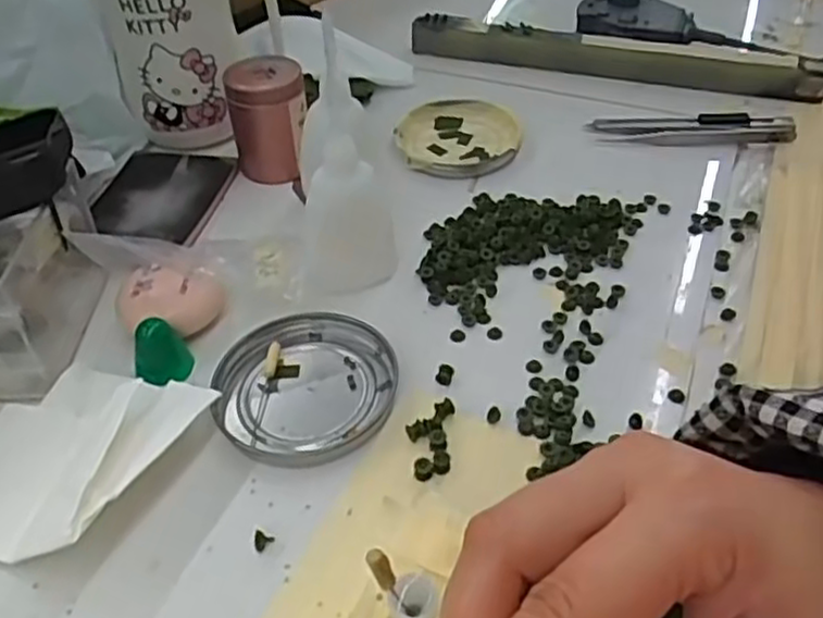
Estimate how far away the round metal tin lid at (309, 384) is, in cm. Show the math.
Edges: (210, 385), (397, 385)
True span ≈ 8.3 cm
Span in the image = 397 - 210 = 187 px
Focal length ≈ 780 px
Depth = focal length × true span / span in the image = 780 × 8.3 / 187 = 34.6 cm
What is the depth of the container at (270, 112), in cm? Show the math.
Edges: (259, 55), (282, 183)
True span ≈ 7.7 cm
Span in the image = √((282 - 259)² + (183 - 55)²) = 130 px
Depth = focal length × true span / span in the image = 780 × 7.7 / 130 = 46.2 cm
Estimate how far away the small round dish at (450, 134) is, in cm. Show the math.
Edges: (393, 138), (521, 138)
True span ≈ 8.2 cm
Span in the image = 521 - 393 = 128 px
Depth = focal length × true span / span in the image = 780 × 8.2 / 128 = 50.0 cm
